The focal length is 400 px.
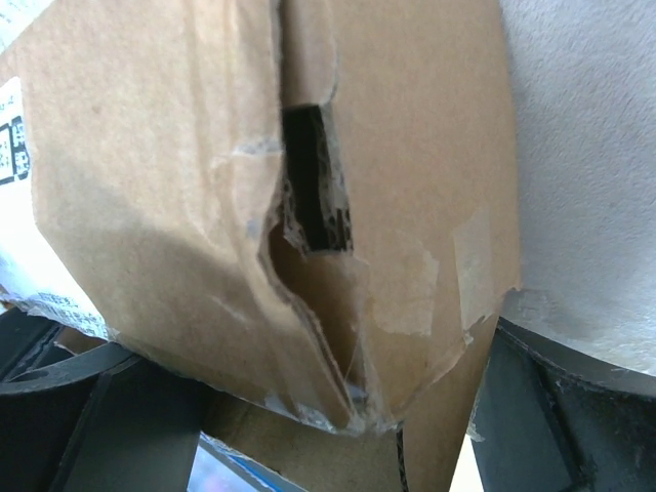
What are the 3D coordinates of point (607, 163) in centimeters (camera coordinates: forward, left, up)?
(9.7, -6.6, 2.2)

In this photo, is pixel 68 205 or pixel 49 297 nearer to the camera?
pixel 68 205

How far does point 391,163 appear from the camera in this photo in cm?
6.3

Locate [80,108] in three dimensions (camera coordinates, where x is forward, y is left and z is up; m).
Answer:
(0.072, 0.046, 0.026)

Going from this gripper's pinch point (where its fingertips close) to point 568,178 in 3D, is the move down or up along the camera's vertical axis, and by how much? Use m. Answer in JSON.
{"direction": "up", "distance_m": 0.037}

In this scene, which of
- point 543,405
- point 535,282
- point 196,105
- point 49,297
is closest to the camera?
point 196,105

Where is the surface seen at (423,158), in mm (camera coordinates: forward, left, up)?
(69, -15, 16)

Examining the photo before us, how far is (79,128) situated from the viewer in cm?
7.3

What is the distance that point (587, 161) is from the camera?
0.327ft

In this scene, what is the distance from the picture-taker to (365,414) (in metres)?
0.063

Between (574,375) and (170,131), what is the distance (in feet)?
0.262

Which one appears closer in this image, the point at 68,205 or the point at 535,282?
the point at 68,205

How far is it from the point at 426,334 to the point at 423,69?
0.046 metres

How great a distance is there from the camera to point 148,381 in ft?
0.299

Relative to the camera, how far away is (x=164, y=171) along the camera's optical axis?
0.062 meters

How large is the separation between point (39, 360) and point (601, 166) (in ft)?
0.601

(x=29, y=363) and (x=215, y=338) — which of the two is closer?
(x=215, y=338)

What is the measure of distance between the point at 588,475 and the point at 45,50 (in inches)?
4.96

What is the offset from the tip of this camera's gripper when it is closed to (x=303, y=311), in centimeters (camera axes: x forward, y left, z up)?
(-9.1, 0.3, 0.9)

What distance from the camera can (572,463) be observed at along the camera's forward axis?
6.9cm

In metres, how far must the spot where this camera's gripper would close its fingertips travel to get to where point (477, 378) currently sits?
0.065

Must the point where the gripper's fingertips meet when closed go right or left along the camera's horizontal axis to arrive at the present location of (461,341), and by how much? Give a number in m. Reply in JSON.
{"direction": "right", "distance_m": 0.027}

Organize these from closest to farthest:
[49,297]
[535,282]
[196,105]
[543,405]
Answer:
[196,105], [543,405], [49,297], [535,282]

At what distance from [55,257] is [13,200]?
0.67 inches

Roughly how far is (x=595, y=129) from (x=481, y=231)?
40 millimetres

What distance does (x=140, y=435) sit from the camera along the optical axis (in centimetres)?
8.7

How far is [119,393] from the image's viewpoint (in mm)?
79
